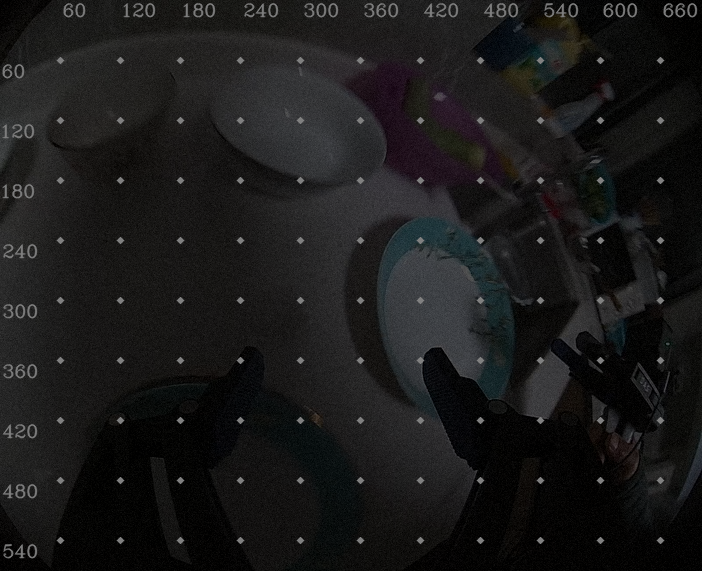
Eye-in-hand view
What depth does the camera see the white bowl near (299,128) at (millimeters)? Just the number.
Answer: 290
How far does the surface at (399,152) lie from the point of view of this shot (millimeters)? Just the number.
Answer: 320
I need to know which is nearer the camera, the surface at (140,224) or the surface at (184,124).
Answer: surface at (140,224)
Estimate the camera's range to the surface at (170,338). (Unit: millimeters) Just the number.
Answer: 172
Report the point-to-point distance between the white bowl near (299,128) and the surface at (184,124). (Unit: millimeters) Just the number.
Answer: 141
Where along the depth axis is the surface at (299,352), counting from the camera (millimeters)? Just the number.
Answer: 222
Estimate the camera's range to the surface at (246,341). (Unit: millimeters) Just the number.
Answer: 203
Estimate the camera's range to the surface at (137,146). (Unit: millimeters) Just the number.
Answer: 185
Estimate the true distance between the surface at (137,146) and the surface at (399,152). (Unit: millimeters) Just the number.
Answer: 314
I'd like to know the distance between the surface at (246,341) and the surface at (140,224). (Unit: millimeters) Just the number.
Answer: 140
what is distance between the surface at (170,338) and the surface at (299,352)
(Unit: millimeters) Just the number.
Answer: 107
